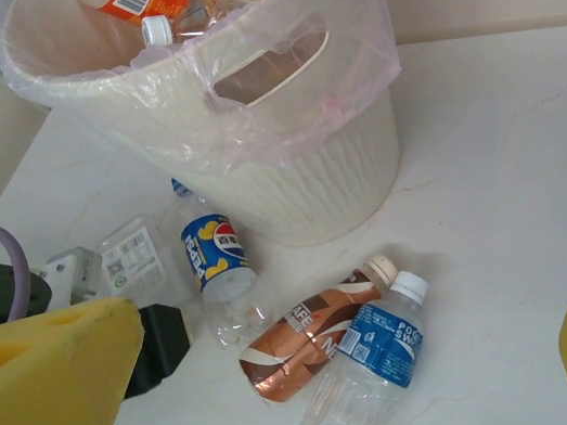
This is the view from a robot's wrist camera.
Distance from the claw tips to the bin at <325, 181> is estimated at 27.1 centimetres.
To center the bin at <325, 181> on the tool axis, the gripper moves 1.9 centimetres to the left and 10.1 centimetres down.
